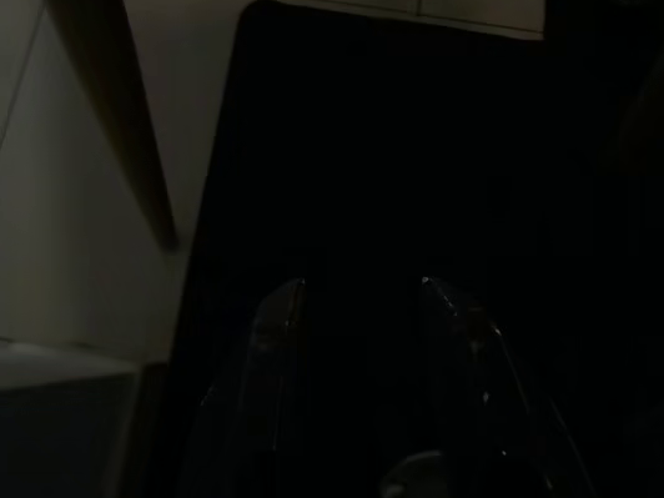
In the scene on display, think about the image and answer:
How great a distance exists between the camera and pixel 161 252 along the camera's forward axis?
0.698 m

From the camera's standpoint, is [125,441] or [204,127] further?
[204,127]

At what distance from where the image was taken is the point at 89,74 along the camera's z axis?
0.368m

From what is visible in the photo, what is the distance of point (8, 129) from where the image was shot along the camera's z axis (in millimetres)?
729

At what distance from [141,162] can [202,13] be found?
0.406m

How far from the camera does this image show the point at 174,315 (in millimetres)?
681

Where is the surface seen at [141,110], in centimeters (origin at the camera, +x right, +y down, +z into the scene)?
(-16.5, -12.1, 42.7)

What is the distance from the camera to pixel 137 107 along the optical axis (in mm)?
421

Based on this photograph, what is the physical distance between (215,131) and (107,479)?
47.6 cm

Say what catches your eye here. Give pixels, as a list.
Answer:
- black mat (402, 124)

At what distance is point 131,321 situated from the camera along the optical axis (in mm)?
679

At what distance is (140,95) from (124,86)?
2.9 cm

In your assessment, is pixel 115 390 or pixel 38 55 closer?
pixel 115 390

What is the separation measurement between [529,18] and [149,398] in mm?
793

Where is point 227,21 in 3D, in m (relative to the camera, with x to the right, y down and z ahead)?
(-0.163, -0.356, 0.768)

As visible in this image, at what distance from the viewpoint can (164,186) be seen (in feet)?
1.825

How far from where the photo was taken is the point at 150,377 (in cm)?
66.3

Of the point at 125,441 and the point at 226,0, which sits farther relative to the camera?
the point at 226,0
